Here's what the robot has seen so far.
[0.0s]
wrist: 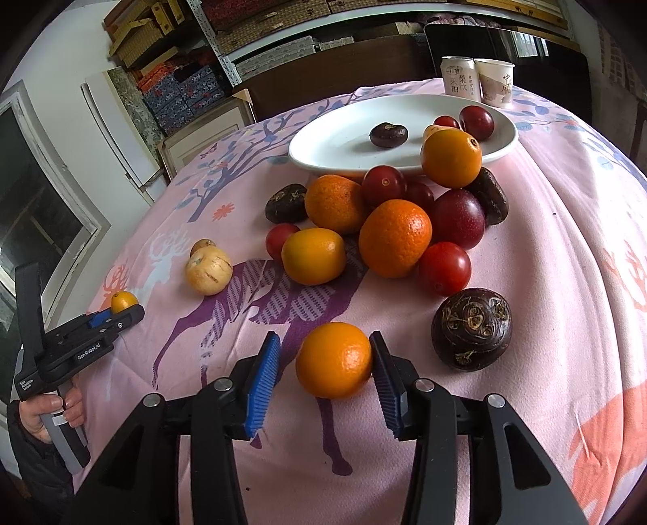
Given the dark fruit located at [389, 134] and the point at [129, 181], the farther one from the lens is the point at [129, 181].
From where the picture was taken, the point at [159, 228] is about 327 mm away.
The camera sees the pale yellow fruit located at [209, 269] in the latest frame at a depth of 173 mm.
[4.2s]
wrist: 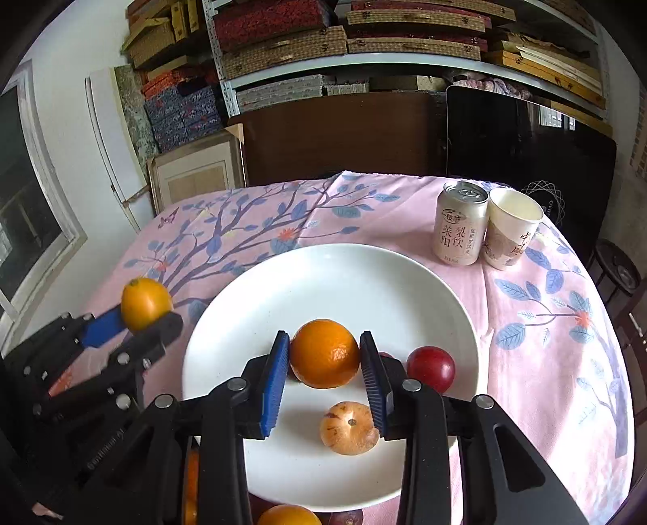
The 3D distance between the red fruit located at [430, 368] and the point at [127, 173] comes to 1561 mm.
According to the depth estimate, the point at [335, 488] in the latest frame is 123 mm from the camera.
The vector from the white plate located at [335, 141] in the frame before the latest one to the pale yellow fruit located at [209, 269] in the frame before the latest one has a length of 220 mm.
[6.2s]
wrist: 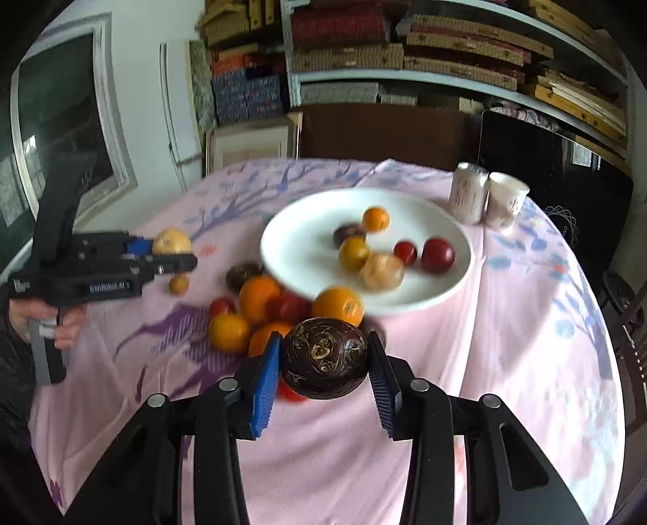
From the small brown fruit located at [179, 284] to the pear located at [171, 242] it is 94 mm.
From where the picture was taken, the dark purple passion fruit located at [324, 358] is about 102 mm away.
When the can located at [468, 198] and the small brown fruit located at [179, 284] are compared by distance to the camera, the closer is the small brown fruit.
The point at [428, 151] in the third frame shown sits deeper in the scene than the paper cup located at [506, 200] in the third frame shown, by 659 mm.
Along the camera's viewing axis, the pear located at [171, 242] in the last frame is 194 mm out.
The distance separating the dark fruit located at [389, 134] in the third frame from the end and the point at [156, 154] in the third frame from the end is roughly 1535 mm.
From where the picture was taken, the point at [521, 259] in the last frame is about 274 mm away.
